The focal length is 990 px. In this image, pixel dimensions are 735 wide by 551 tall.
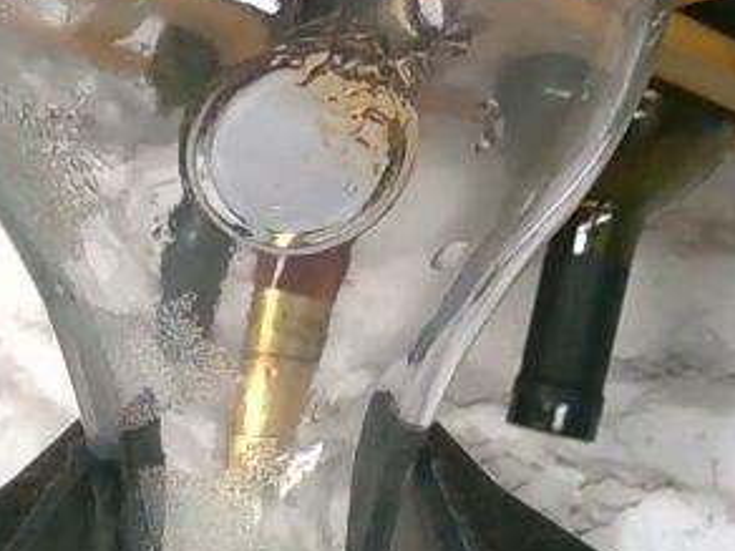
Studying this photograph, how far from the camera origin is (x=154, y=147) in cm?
9.7

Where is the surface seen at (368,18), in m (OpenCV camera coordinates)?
(0.000, -0.024, 0.093)

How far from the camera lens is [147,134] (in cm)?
9.7

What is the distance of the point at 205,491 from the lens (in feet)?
0.356

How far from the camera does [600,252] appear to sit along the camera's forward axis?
31.5 cm

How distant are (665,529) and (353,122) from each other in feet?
1.082

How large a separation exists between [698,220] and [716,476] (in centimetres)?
10.0

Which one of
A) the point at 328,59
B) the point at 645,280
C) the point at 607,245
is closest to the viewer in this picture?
the point at 328,59

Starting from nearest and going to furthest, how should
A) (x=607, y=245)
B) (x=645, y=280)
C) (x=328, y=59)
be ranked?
1. (x=328, y=59)
2. (x=607, y=245)
3. (x=645, y=280)

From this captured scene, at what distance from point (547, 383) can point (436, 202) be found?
0.223 m

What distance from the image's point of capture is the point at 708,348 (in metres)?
0.390

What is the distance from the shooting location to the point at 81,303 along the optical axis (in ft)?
0.337

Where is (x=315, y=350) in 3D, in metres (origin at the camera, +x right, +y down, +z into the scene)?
(-0.006, 0.008, 0.104)

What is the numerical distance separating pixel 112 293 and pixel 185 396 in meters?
0.014

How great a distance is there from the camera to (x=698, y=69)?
0.894 ft

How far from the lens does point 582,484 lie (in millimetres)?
394

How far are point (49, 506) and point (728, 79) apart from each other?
233 millimetres

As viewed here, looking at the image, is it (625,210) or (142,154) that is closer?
(142,154)

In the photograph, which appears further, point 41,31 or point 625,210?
point 625,210

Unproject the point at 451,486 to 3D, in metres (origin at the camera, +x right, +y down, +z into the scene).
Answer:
(0.009, 0.022, 0.104)

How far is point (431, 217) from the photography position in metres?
0.102
